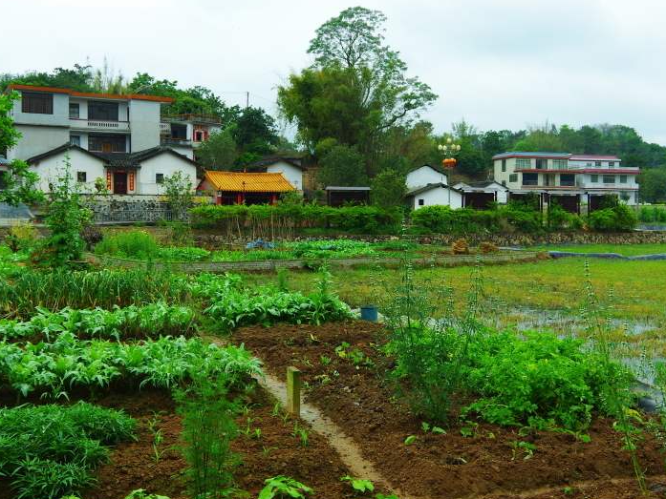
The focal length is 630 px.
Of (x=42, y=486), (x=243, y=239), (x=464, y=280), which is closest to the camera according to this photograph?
(x=42, y=486)

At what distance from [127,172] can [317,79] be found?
15.1m

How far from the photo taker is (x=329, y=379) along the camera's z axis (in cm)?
623

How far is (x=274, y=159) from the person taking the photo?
43700 mm

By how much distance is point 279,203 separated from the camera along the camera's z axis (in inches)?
1268

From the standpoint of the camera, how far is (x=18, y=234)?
18447mm

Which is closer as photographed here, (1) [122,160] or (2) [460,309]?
(2) [460,309]

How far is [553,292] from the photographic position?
551 inches

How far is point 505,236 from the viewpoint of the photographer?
32.1 meters

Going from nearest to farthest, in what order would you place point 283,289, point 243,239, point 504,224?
point 283,289 < point 243,239 < point 504,224

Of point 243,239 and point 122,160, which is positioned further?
point 122,160

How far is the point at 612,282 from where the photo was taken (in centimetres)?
1481

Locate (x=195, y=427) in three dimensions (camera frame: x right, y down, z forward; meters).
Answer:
(-0.62, 0.81, 2.91)

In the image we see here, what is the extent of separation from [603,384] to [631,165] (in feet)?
248

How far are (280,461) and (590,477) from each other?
2.06 m

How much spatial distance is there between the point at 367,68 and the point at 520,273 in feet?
99.4

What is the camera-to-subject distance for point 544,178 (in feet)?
174

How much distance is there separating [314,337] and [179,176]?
106 ft

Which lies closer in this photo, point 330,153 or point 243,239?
point 243,239

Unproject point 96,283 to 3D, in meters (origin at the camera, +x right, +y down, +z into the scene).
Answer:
(-3.52, 0.51, 9.55)

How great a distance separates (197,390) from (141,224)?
3292 cm

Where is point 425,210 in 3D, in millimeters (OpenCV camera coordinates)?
(4770, -2024, 32049)

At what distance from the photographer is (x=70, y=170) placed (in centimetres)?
3677
